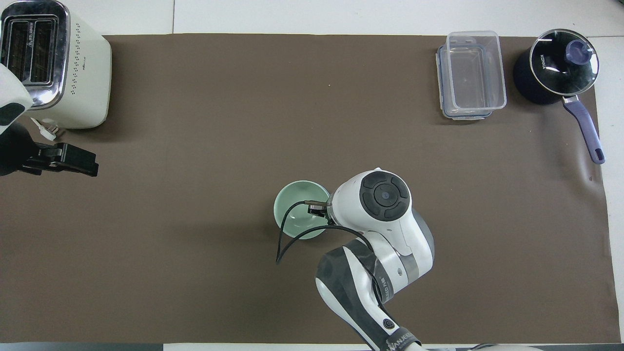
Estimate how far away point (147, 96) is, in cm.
88.2
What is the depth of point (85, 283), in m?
0.822
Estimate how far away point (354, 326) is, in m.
0.452
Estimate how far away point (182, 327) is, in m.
0.815
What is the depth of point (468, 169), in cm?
85.0
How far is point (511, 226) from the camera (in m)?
0.844
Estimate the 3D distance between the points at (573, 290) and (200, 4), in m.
1.209
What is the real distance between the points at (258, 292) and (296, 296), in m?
0.094
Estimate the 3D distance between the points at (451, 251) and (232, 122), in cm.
64.9
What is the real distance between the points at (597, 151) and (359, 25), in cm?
64.7
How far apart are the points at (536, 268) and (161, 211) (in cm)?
95.2
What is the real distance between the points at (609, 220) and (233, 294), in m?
0.961
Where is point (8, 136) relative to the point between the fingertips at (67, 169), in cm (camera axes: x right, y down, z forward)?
3.4, -3.7, -14.2
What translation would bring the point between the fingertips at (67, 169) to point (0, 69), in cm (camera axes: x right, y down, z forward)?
5.2, -10.6, -17.0
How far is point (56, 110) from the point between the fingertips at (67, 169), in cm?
29.2
